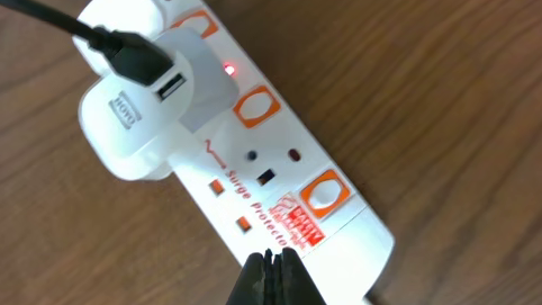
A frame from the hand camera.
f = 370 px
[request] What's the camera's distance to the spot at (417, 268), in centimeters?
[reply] approximately 18.8 centimeters
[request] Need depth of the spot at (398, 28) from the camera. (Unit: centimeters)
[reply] approximately 20.2 centimeters
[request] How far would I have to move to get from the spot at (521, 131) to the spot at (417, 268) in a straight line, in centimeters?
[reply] approximately 8.8 centimeters
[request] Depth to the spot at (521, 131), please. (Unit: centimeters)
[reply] approximately 18.9 centimeters
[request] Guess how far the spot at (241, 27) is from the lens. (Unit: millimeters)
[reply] approximately 212 millimeters
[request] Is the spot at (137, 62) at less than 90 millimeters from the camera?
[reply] no
